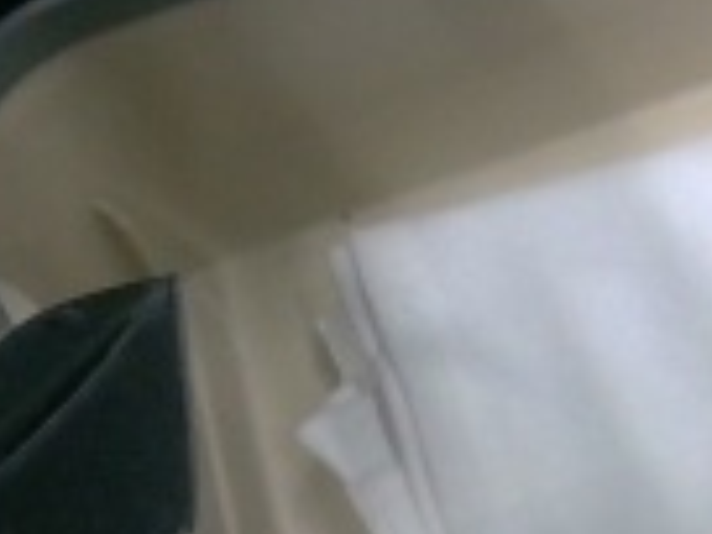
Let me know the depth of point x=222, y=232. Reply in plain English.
Looks like 12.3 inches.

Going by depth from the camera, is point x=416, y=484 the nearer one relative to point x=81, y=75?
Yes.

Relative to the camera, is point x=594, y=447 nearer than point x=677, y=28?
Yes.

